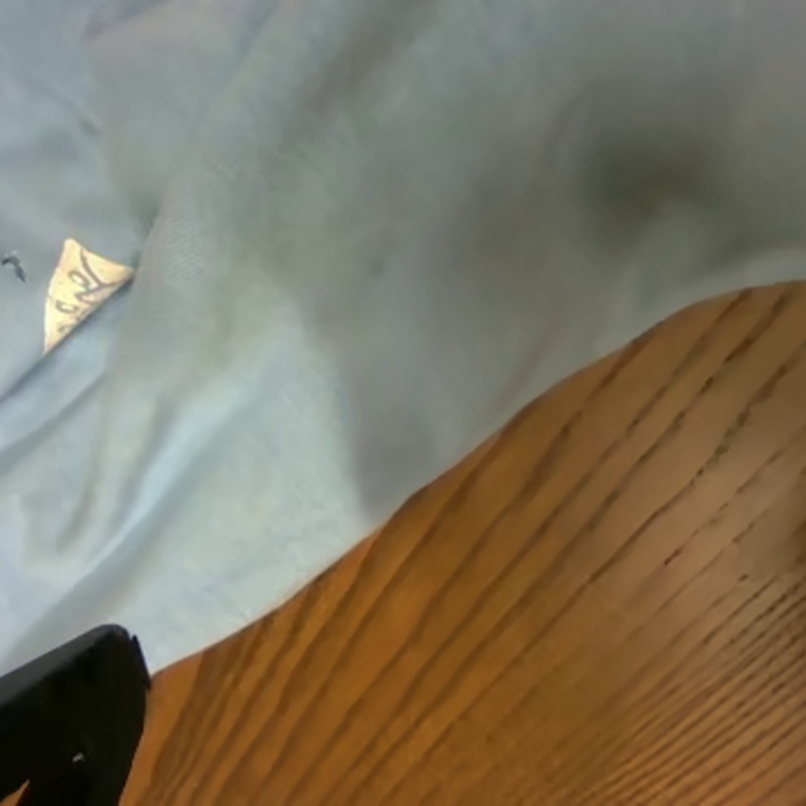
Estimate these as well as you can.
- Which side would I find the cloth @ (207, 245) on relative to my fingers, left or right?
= left
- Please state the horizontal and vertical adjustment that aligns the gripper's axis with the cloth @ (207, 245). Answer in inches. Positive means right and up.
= [-2.5, 1.4]
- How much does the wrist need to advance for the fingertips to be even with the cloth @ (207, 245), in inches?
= 3.6
